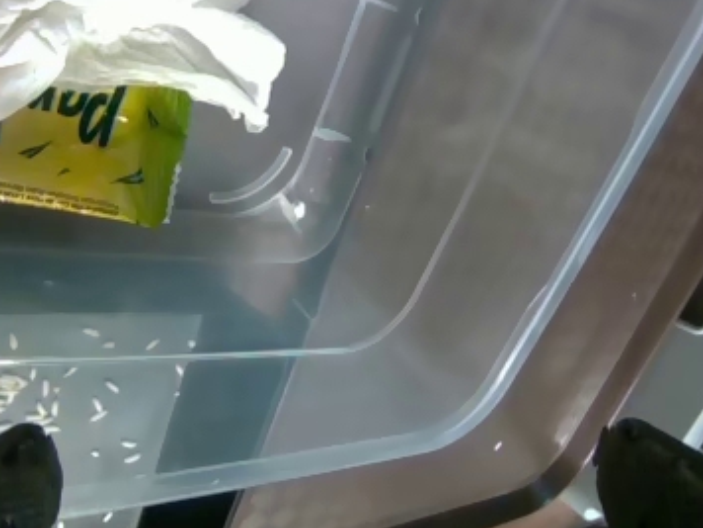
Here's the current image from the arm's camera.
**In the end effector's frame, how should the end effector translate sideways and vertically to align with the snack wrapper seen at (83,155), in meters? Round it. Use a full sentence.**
The in-plane displacement from the gripper axis to the snack wrapper seen at (83,155) amounts to 0.06 meters to the left and 0.02 meters up.

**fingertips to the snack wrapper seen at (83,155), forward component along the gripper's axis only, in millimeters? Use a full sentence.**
The approach depth from the fingertips to the snack wrapper seen at (83,155) is about 73 millimeters.

